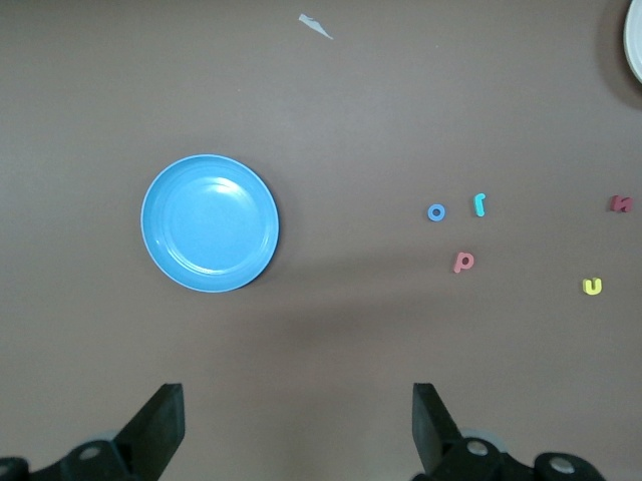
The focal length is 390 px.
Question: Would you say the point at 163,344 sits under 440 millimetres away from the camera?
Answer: no

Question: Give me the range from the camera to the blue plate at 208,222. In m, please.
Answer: 0.570 metres

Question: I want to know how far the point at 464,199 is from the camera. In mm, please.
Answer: 566 millimetres

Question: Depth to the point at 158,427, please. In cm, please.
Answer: 12.8 centimetres

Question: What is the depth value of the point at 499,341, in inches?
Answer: 23.6 inches

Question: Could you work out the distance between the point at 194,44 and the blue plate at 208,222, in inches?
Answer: 9.8 inches

